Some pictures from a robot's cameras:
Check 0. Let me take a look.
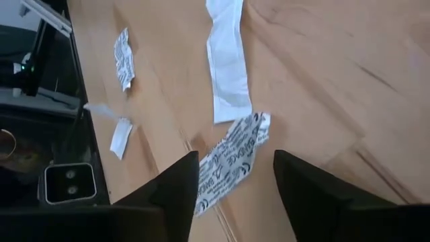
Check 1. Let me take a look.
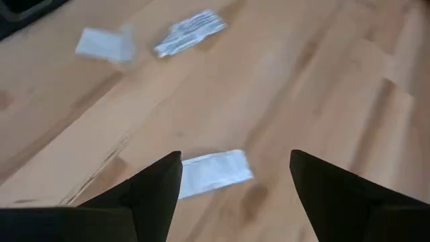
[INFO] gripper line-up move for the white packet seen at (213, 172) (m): left 0.016, down 0.048
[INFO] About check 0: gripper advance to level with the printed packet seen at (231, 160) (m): 0.019
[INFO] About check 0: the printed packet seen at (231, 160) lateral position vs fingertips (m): left 0.003
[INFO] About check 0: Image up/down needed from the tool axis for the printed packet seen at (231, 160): down
